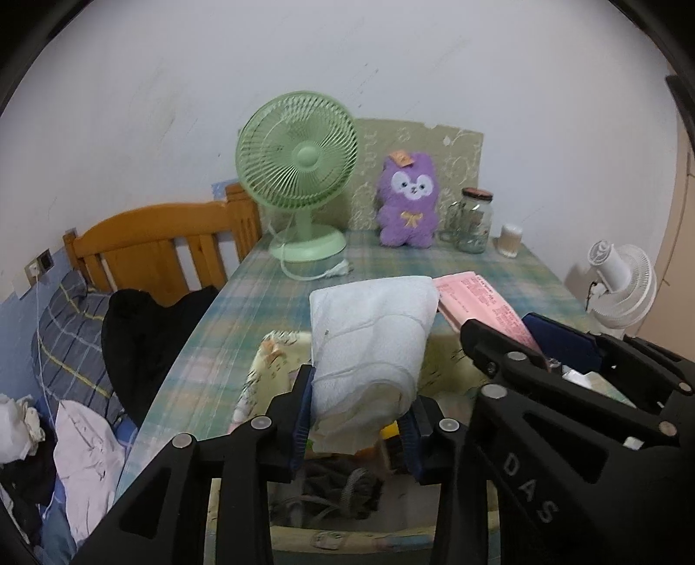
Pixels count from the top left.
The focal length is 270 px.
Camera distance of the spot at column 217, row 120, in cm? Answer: About 47.8 cm.
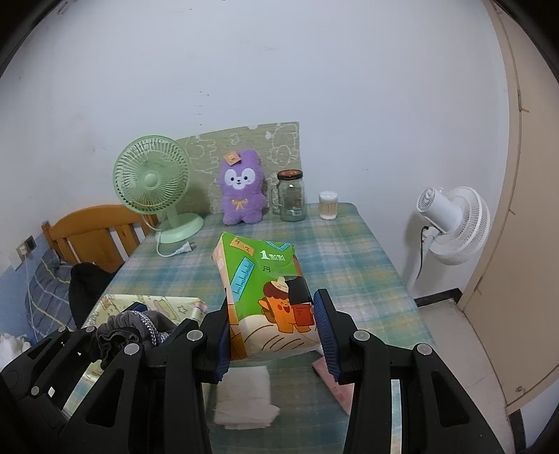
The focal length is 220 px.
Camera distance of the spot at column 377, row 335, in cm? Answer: About 28.9 cm.
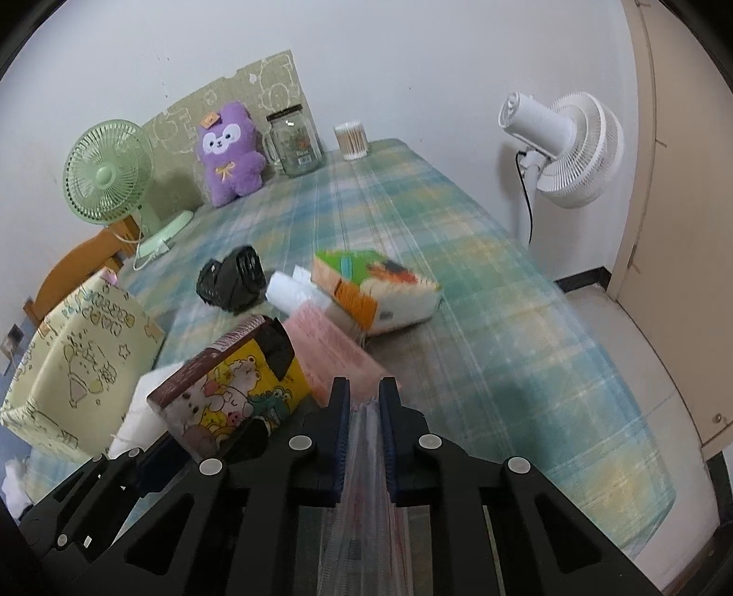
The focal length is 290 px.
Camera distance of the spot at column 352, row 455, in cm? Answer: About 10.6 cm.
